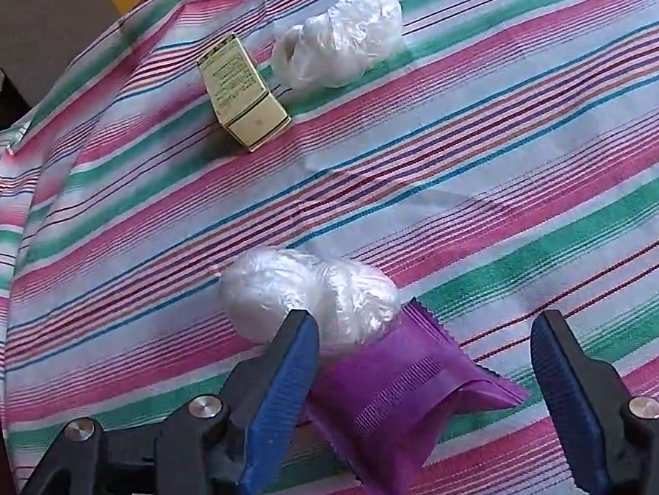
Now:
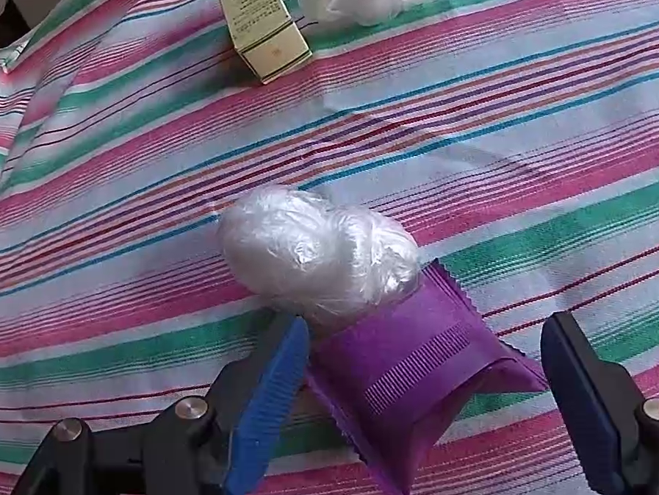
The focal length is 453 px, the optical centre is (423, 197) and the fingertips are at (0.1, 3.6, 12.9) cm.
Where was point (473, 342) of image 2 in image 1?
[445, 369]
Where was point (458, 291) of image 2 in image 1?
[435, 324]
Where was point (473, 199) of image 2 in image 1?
[445, 239]
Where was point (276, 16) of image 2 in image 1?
[253, 89]
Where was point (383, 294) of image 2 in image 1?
[367, 334]
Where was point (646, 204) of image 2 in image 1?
[607, 223]
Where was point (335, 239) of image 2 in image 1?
[319, 289]
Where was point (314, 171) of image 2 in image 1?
[301, 228]
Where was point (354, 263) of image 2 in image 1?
[338, 309]
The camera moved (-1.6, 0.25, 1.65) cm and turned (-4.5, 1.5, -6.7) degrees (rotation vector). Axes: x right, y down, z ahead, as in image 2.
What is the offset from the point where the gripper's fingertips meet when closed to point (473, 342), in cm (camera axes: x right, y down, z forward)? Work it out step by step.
In image 1: (445, 369)
Lens distortion: small
Without the rotation = (445, 369) rotated by (4.5, -1.5, 6.7) degrees = (415, 330)
Shift in x = 415 - 473 = -58 px
Pixels from centre = 415 - 423 = -8 px
Depth = (focal length * move right - pixels from centre * move ahead) / shift = (453 * (-1.6) - (-8) * 1.65) / (-58) = (-724.8 - (-13.2)) / (-58) = -711.6 / (-58) = 12.3 cm
Right of the camera ≈ 1.4 cm
Down from the camera ≈ 4.1 cm
Offset = (right, down, depth) - fingertips = (1.4, 4.1, 12.3) - (0.1, 3.6, 12.9) = (1.3, 0.5, -0.6) cm
Between the fingers? yes
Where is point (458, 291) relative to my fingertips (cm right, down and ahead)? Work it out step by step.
In image 1: (435, 324)
Lens distortion: small
Without the rotation = (435, 324) rotated by (4.5, -1.5, 6.7) degrees = (410, 286)
Shift in x = 410 - 458 = -48 px
Pixels from centre = 410 - 423 = -13 px
Depth = (focal length * move right - pixels from centre * move ahead) / shift = (453 * (-1.6) - (-13) * 1.65) / (-48) = (-724.8 - (-21.45)) / (-48) = -703.35 / (-48) = 14.7 cm
Right of the camera = (x - centre x) * depth / focal length = (458 - 423) * 14.7 / 453 = 1.1 cm
Down from the camera = (y - centre y) * depth / focal length = (291 - 197) * 14.7 / 453 = 3.1 cm
Offset = (right, down, depth) - fingertips = (1.1, 3.1, 14.7) - (0.1, 3.6, 12.9) = (1.0, -0.5, 1.8) cm
Between the fingers? no
